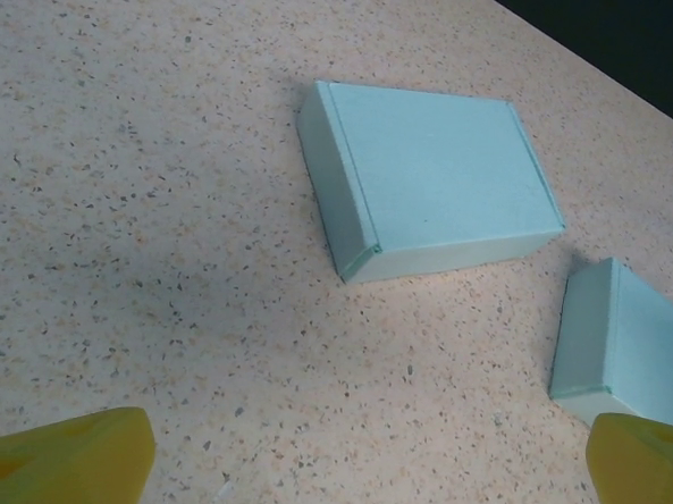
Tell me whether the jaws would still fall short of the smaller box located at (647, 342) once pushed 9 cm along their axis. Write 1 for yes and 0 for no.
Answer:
1
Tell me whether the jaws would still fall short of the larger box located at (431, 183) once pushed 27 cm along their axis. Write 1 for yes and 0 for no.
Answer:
0
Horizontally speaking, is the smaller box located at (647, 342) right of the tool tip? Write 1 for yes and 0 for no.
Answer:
1
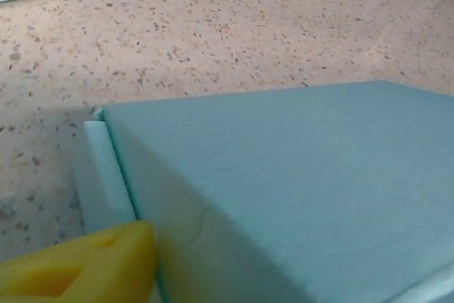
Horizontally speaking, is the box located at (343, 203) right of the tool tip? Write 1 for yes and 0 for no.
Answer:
1
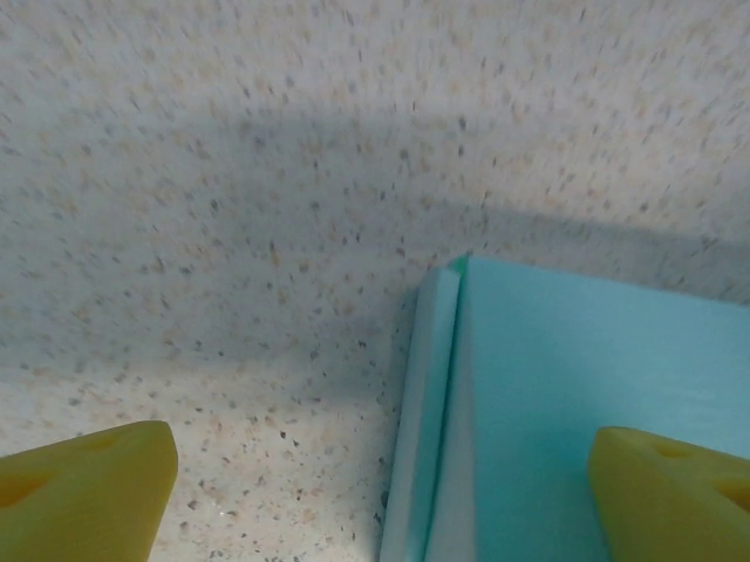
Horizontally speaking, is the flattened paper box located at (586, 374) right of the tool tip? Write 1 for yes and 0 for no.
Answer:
1
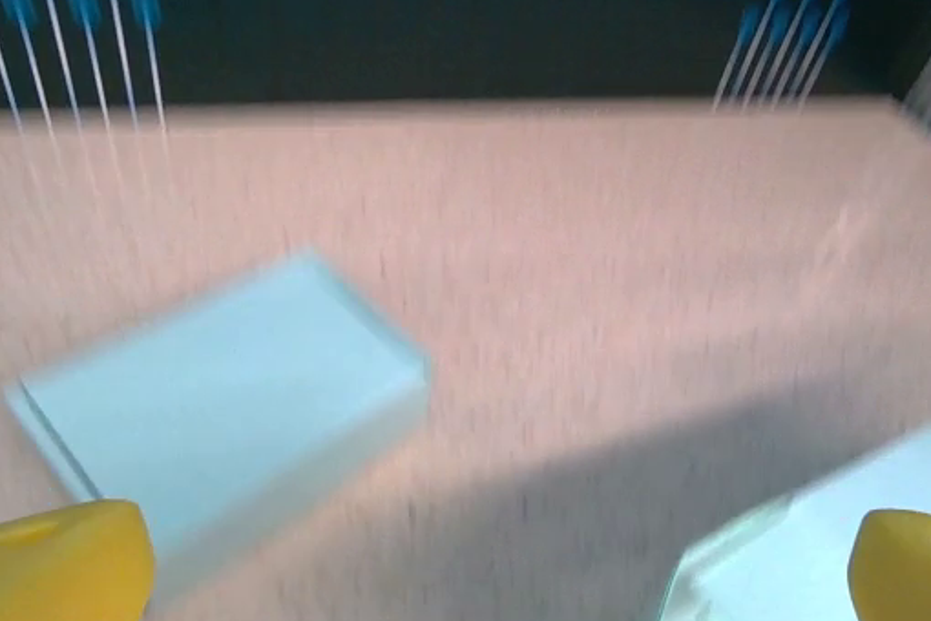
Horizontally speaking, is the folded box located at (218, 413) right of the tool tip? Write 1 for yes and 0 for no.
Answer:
0
